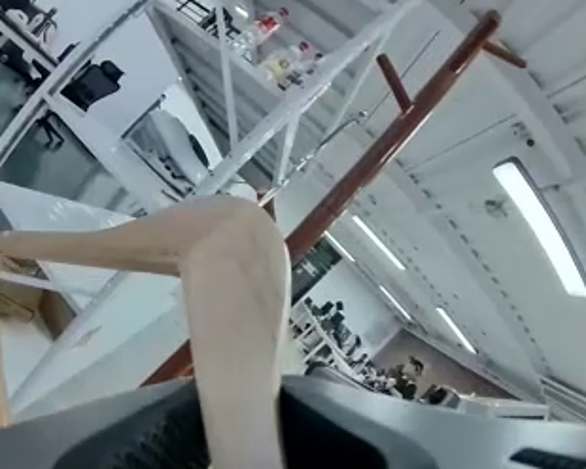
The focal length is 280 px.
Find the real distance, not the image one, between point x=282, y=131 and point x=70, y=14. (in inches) It's about 196.6in.
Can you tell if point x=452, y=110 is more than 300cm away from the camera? nope
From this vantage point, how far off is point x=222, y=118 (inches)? 51.1in or so.
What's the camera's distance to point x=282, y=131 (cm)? The camera is 78.7cm from point x=282, y=131.
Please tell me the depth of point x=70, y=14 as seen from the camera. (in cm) Somewhere near 290.2cm.
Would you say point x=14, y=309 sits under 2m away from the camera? yep
